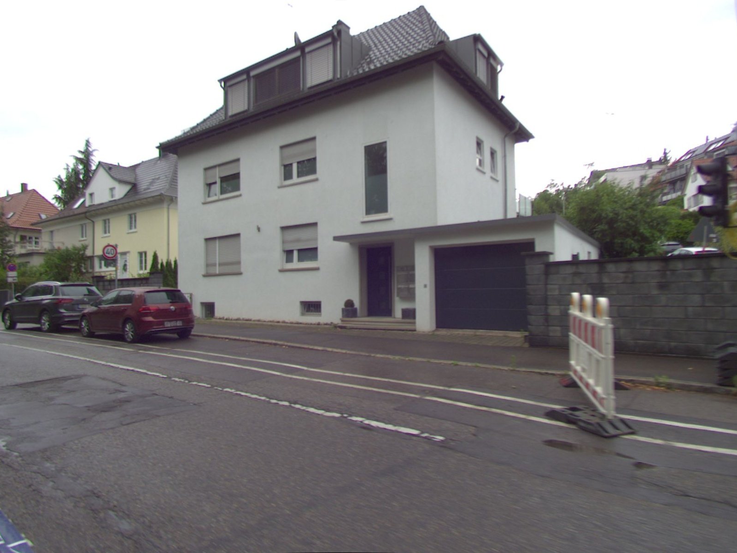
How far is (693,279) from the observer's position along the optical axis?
7990mm

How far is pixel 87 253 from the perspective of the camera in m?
35.9

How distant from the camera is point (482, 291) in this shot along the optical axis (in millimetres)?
11929

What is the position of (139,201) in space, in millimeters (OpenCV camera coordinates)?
(-15852, -5040, 31012)

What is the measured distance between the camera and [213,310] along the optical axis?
18914 millimetres

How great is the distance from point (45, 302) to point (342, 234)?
10.1 meters

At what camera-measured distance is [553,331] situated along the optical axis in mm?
9326

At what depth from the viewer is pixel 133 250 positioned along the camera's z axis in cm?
3242

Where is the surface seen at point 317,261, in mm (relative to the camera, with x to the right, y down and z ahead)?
(-1775, -496, 15690)

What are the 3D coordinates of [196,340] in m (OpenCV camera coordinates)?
(-4.67, 1.70, 12.25)

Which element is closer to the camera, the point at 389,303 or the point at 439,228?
the point at 439,228

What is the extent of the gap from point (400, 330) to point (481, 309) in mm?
2302

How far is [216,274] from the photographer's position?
18.4 m

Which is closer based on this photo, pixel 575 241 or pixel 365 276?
pixel 575 241

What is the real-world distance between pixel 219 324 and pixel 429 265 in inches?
319

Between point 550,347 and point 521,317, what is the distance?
6.95ft

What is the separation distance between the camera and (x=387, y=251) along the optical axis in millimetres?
14333

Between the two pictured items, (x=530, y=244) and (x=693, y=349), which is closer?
(x=693, y=349)

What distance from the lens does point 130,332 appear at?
460 inches

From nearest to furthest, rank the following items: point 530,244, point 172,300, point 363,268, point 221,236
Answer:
point 530,244 < point 172,300 < point 363,268 < point 221,236

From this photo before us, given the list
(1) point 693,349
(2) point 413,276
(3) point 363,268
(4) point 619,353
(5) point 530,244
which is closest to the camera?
(4) point 619,353

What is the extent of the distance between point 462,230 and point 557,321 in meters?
3.52

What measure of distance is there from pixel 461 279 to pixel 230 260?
9985 millimetres
